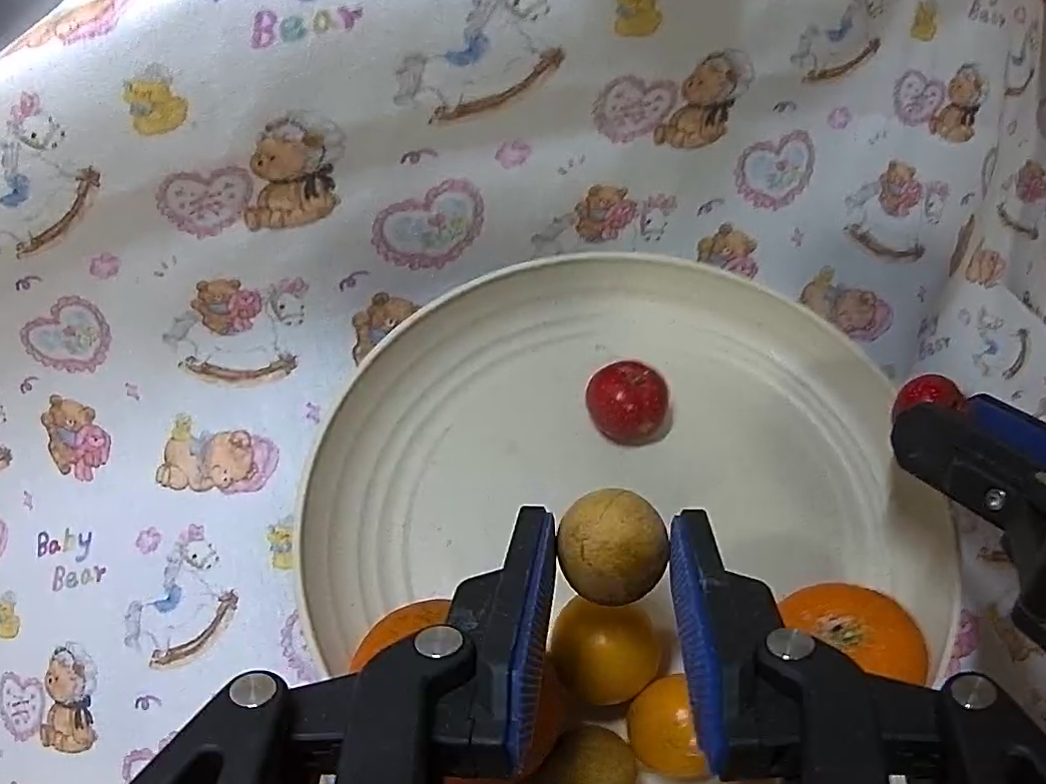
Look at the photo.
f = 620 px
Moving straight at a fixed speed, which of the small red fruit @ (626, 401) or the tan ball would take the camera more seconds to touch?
The small red fruit

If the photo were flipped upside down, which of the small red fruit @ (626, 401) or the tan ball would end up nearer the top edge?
The tan ball

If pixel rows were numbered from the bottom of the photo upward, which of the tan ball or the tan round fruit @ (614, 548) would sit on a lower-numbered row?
The tan ball

